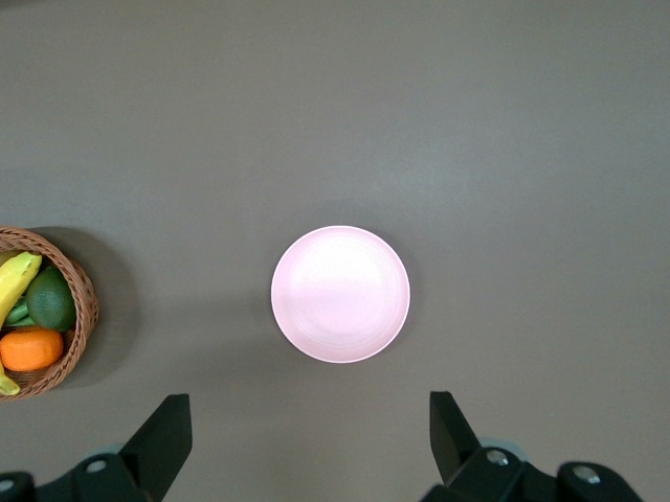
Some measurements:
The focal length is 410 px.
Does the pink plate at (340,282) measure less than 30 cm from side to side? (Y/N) Y.
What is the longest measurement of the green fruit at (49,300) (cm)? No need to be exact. Probably 8 cm.
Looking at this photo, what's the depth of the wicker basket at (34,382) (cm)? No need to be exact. About 57 cm.
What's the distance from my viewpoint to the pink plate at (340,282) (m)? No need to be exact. About 0.59 m.
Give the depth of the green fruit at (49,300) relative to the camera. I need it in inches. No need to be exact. About 21 in.
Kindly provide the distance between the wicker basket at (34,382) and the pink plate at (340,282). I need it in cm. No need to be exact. Just about 46 cm.
